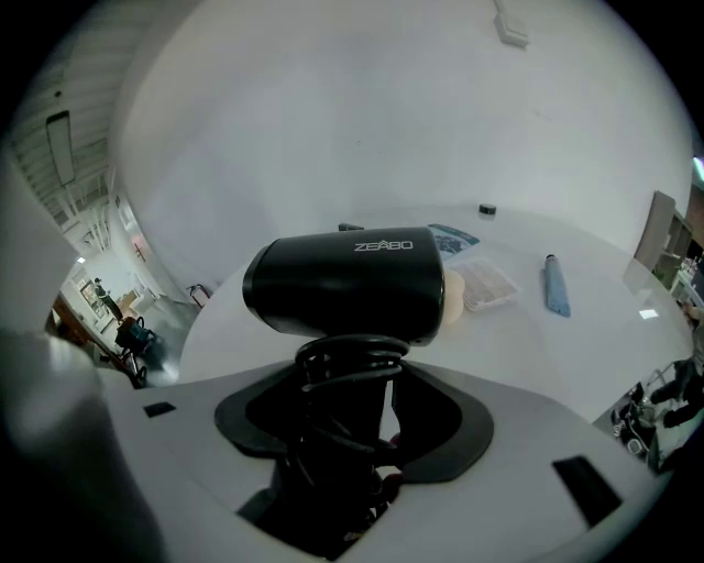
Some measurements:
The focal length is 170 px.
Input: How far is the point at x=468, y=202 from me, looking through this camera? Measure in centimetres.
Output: Roughly 41.9 cm.
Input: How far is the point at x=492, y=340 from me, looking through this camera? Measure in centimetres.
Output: Roughly 12.3 cm.
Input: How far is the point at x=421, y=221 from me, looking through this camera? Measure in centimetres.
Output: Roughly 36.7 cm.
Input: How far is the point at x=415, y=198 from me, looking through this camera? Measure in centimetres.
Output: Roughly 46.0 cm.
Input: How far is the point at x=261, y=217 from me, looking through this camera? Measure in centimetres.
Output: Roughly 64.0 cm.
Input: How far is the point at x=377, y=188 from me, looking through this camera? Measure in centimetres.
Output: Roughly 47.3 cm.
